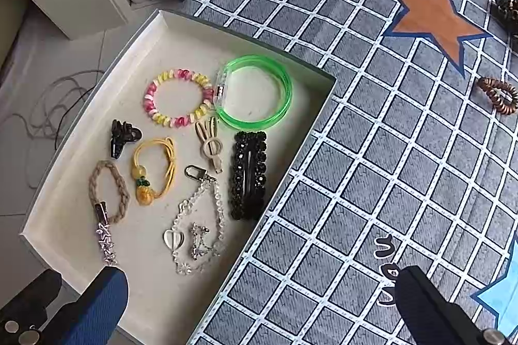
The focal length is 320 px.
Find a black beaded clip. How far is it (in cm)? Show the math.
Pixel: (247, 191)
Opposite edges: (246, 219), (249, 132)
Span in pixels = sqrt((249 - 246)^2 + (219 - 132)^2) = 87 px
Real span: about 7.9 cm
Distance from the camera = focal length * real span / span in pixels = 320 * 7.9 / 87 = 29.1 cm
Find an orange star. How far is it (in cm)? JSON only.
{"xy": [430, 16], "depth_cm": 31.4}
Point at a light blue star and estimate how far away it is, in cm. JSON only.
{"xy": [511, 296], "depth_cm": 24.8}
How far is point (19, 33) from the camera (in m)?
0.986
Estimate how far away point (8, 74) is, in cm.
98.0
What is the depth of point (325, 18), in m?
0.319
